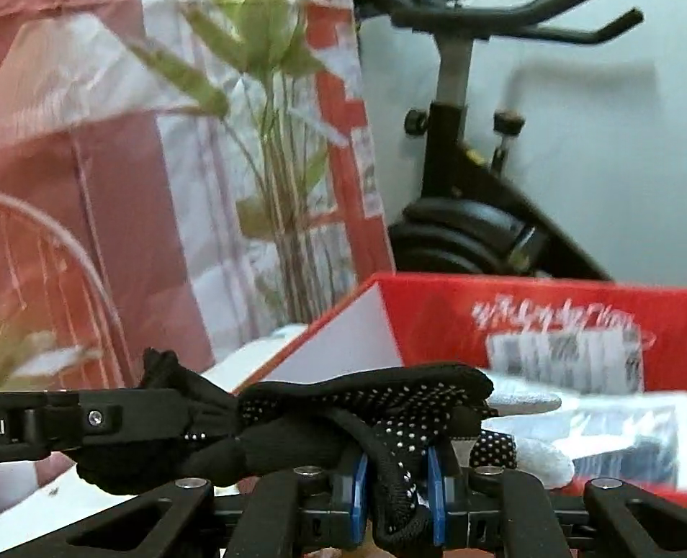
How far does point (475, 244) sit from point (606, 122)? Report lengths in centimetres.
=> 41.2
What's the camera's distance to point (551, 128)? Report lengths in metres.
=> 1.074
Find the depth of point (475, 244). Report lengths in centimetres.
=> 94.0
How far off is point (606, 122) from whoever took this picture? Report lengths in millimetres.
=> 992
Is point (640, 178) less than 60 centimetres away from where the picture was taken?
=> nope
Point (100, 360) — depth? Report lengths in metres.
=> 0.527
